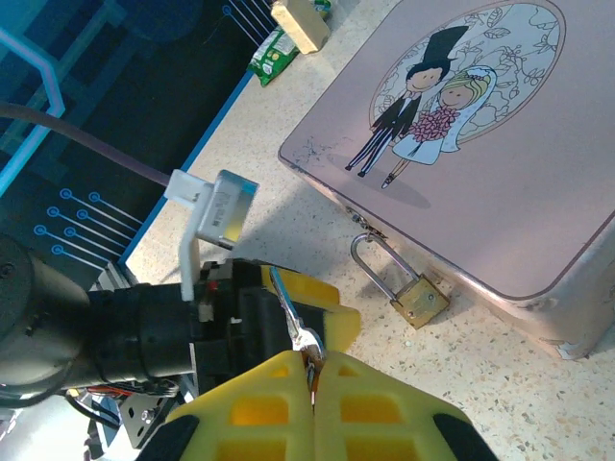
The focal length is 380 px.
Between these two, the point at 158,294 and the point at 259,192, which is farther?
the point at 259,192

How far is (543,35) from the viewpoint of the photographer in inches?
7.96

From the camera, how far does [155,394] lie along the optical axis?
393 millimetres

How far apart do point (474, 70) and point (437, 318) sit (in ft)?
0.517

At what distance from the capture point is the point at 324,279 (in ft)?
1.102

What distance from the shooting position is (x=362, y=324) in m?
0.287

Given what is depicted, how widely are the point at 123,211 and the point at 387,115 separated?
60.3cm

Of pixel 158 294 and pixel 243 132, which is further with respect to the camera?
pixel 243 132

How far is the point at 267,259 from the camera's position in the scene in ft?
1.316

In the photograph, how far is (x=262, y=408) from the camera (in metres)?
0.073

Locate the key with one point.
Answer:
(288, 305)

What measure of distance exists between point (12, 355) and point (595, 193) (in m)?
0.241

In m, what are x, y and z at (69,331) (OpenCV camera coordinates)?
(-0.115, 0.047, 0.179)

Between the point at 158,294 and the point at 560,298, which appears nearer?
the point at 560,298

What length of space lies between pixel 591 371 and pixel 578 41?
166 mm

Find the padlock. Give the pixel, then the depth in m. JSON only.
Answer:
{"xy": [420, 300], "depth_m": 0.245}

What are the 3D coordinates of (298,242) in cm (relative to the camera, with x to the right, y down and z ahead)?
(-1.1, 0.8, 38.3)

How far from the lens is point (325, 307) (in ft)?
0.700

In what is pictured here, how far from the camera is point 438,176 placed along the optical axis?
20.0 centimetres
